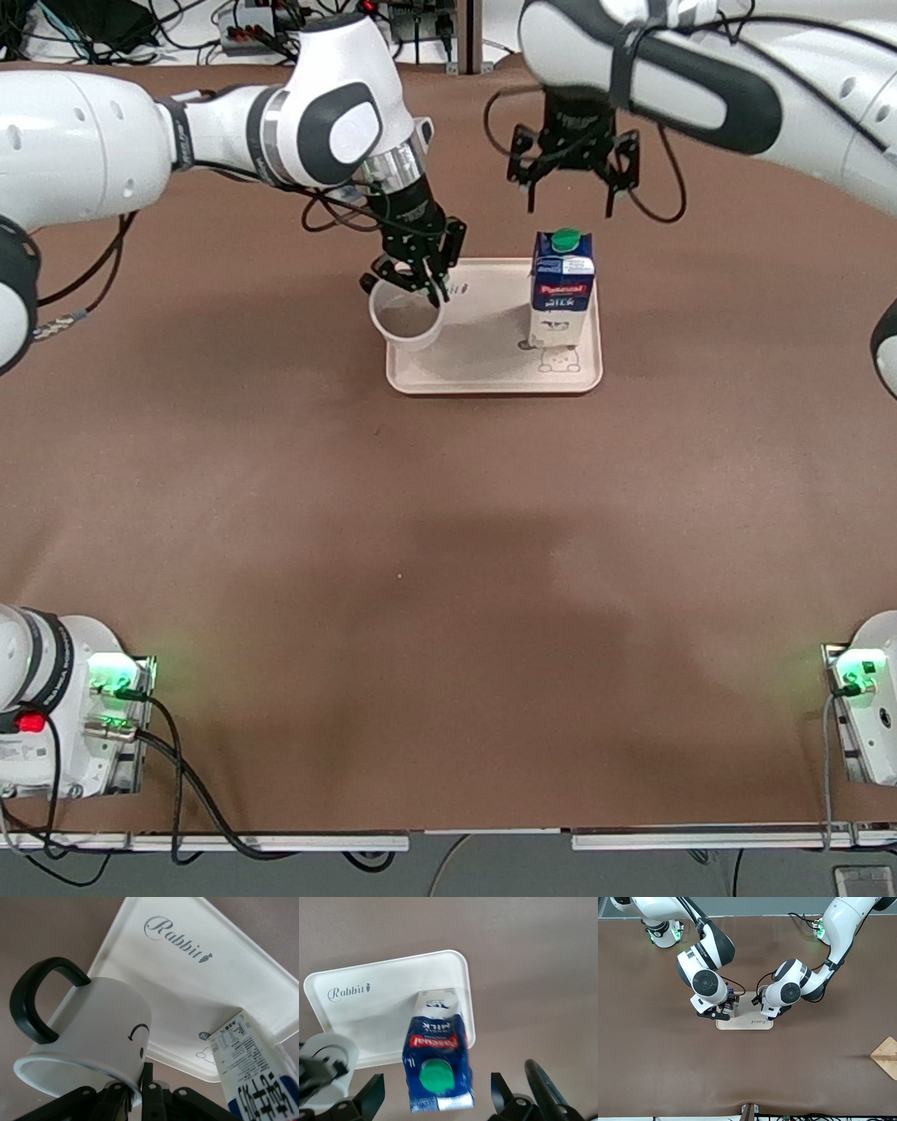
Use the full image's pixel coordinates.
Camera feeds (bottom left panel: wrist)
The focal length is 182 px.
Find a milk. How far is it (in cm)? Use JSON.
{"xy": [252, 1074], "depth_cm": 19.1}
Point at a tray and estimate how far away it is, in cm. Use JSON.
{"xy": [187, 981], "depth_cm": 23.8}
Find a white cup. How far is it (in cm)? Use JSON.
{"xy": [93, 1032], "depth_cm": 12.4}
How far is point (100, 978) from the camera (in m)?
0.159
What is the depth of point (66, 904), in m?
0.188
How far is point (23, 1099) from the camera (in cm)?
39.1
